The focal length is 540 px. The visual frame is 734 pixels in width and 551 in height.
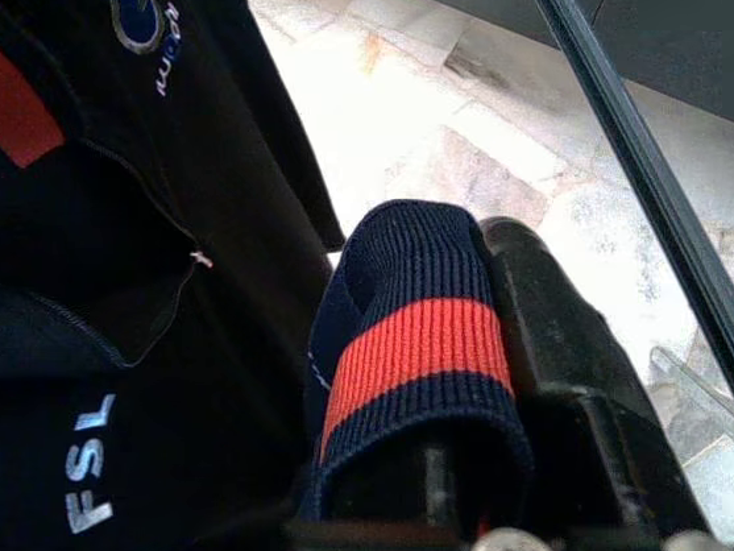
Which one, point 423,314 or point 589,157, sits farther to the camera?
point 589,157

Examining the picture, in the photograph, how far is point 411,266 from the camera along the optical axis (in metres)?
0.068

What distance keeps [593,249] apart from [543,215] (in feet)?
0.303

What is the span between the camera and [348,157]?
0.864m

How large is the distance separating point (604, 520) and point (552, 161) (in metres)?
0.874

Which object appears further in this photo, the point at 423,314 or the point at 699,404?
the point at 699,404

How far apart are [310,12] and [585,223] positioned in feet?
2.081

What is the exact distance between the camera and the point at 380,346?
0.199 ft

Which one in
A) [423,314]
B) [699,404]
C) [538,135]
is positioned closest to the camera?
[423,314]

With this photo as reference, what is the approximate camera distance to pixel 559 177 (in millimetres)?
851

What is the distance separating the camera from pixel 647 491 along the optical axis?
65mm

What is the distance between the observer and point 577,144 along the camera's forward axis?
87.3cm

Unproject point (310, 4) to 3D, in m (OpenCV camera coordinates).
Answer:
(-0.108, -0.516, 0.989)

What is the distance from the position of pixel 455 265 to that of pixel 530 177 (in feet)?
2.764

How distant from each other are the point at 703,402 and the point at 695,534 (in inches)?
30.92

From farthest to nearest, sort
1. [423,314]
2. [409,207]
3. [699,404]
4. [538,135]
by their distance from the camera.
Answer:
[538,135] > [699,404] > [409,207] > [423,314]

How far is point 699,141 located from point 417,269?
3.294 ft

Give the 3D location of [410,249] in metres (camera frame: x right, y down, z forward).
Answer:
(0.006, -0.004, 0.071)

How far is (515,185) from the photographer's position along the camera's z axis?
0.847 m

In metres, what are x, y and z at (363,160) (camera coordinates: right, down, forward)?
(-0.006, -0.189, 0.861)

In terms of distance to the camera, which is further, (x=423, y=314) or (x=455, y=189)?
(x=455, y=189)

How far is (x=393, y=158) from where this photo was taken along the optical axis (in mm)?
862

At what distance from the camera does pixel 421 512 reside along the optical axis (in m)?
0.063
